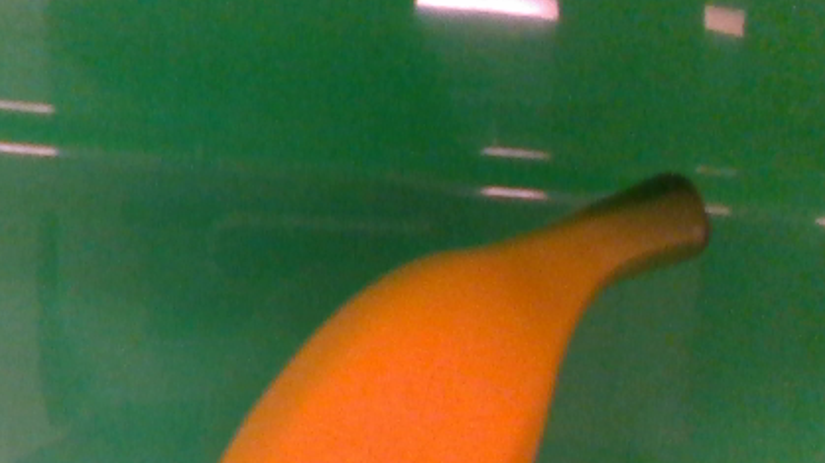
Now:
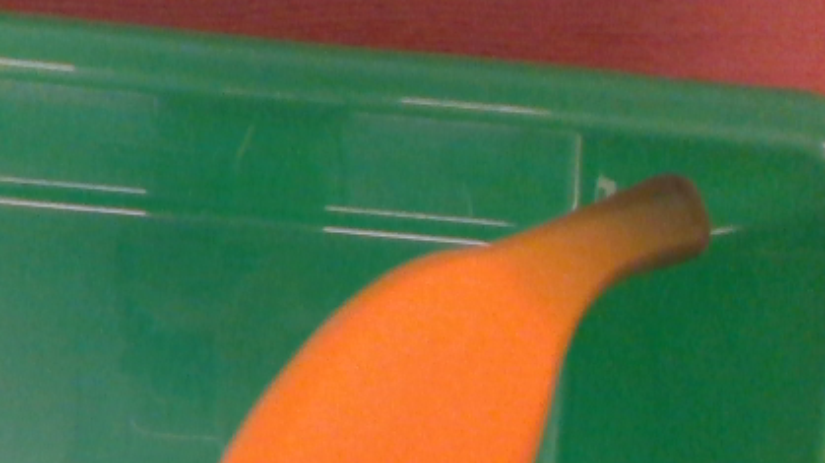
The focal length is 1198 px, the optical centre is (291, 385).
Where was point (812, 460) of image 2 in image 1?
out of view
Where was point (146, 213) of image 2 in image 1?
[88, 155]
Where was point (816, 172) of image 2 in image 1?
out of view
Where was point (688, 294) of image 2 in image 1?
out of view
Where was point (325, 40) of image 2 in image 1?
out of view
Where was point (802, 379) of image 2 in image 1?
out of view
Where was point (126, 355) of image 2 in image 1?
[54, 412]
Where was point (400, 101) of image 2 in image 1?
out of view
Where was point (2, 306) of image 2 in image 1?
out of view
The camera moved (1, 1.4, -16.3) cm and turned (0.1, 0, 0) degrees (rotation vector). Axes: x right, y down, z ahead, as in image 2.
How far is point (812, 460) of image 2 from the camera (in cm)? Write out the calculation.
Same point in image 1: out of view, so can't triangulate
Depth by eye ≈ 25.6 cm
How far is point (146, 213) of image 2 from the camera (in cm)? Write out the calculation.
Same point in image 1: (88, 155)
Lens distortion: small
With the camera's turn undone = (88, 155) rotated by (-0.1, 0, 0) degrees = (88, 157)
Parallax in x = 88 - 146 = -58 px
Pixels from centre = 88 - 291 = -203 px
Depth = (focal length × move right - pixels from centre × move ahead) / parallax = (1198 × 1 - (-203) × (-16.3)) / (-58) = (1198 - 3308.9) / (-58) = -2110.9 / (-58) = 36.4 cm
